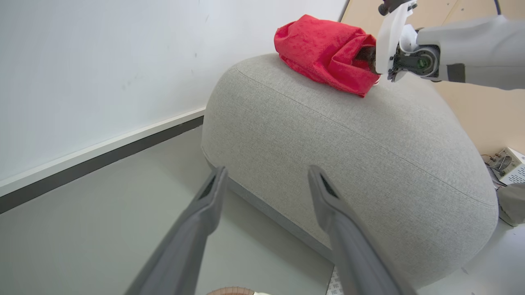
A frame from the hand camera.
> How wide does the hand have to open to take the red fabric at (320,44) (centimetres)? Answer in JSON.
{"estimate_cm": 10.2}
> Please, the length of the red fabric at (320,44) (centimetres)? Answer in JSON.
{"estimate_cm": 18.3}
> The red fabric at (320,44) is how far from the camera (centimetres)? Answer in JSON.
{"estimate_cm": 32.8}
